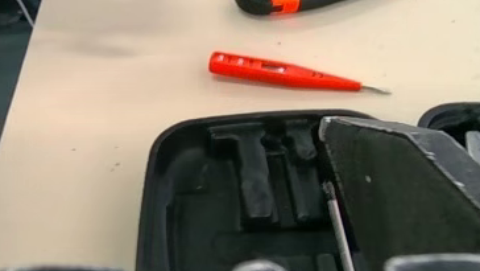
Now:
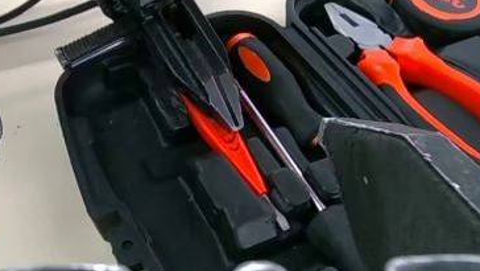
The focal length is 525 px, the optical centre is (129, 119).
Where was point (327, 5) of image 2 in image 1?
[470, 134]
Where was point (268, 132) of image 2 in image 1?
[343, 253]
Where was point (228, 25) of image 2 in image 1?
hidden
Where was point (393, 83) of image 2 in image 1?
out of view
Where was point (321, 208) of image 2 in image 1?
out of view
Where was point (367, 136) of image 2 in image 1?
on the gripper
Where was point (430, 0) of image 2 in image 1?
out of view
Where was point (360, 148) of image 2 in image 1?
on the gripper
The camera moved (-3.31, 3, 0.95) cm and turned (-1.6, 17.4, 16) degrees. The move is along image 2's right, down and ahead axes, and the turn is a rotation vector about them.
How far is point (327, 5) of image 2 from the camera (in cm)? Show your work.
In image 1: (470, 134)
Lens distortion: small
Without the rotation = (470, 134) rotated by (1.6, -17.4, -16) degrees = (268, 56)
Shift in x = 268 - 327 = -59 px
Pixels from centre = 268 - 129 = 139 px
Depth = (focal length * move right - pixels from centre * move ahead) / shift = (525 * (-3.31) - 139 * 0.95) / (-59) = (-1737.75 - 132.05) / (-59) = -1869.8 / (-59) = 31.7 cm
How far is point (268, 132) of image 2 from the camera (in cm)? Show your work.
In image 1: (343, 253)
Lens distortion: small
Without the rotation = (343, 253) rotated by (1.6, -17.4, -16) degrees = (198, 190)
Shift in x = 198 - 268 = -70 px
Pixels from centre = 198 - 129 = 69 px
Depth = (focal length * move right - pixels from centre * move ahead) / shift = (525 * (-3.31) - 69 * 0.95) / (-70) = (-1737.75 - 65.55) / (-70) = -1803.3 / (-70) = 25.8 cm
